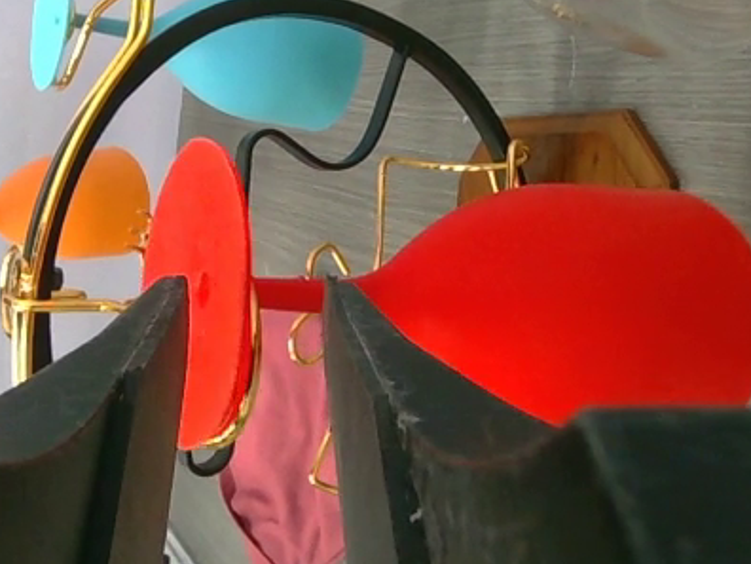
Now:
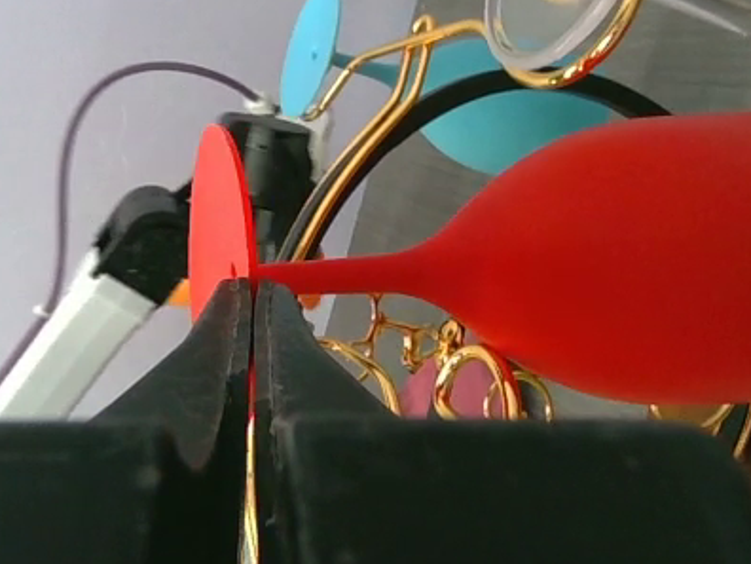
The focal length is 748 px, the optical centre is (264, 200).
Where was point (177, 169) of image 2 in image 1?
out of view
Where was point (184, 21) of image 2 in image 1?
out of view
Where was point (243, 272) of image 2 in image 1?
moved
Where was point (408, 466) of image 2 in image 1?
on the gripper
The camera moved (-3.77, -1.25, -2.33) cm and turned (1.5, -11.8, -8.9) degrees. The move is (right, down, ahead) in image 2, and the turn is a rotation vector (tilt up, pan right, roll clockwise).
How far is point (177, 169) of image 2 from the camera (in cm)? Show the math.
Match in image 1: out of view, so can't triangulate
Depth by eye: about 90.5 cm
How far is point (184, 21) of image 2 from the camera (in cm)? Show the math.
Match in image 1: out of view, so can't triangulate
Depth by eye: about 87.1 cm
